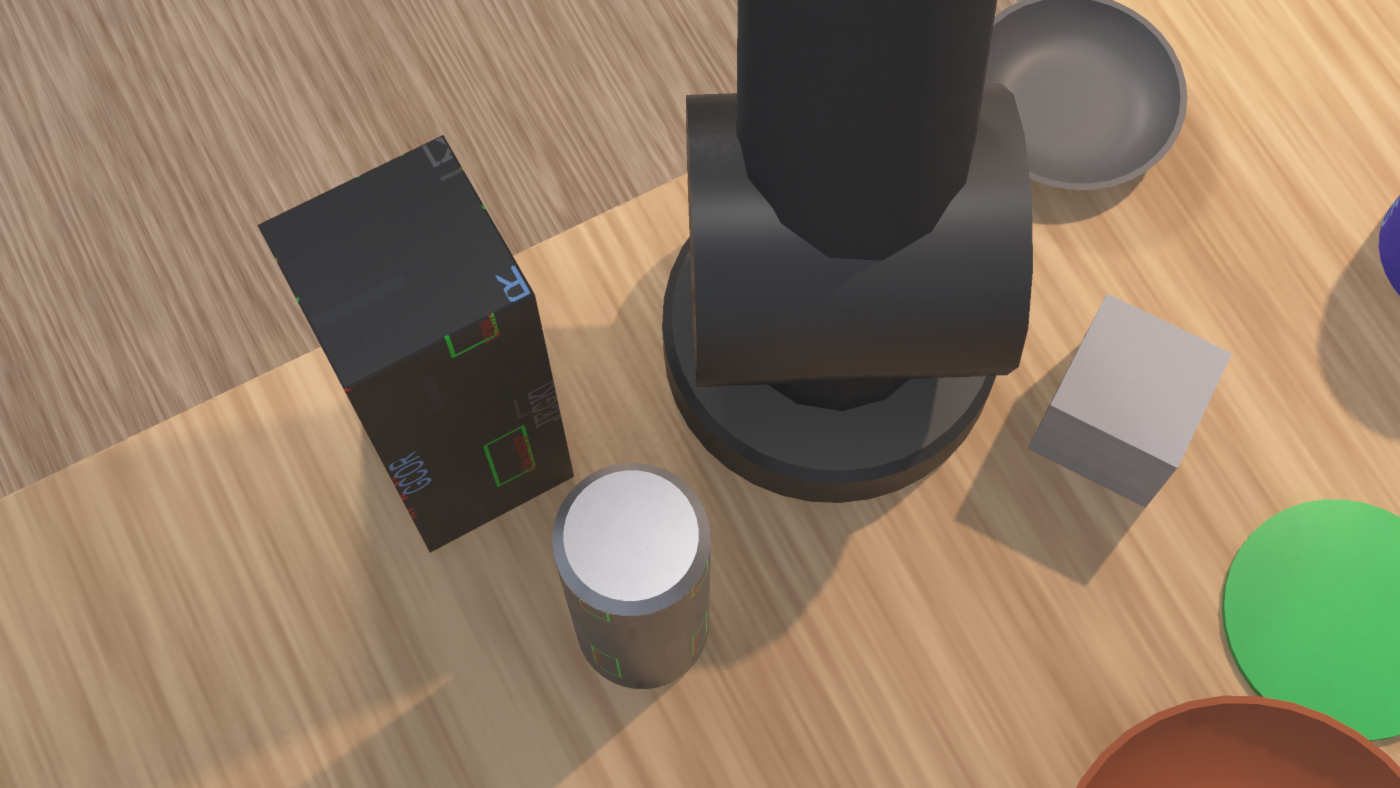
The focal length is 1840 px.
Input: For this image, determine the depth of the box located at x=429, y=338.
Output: 572 mm.
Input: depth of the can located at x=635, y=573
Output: It's roughly 606 mm from the lens.
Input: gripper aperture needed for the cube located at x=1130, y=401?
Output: I'd put it at 54 mm.
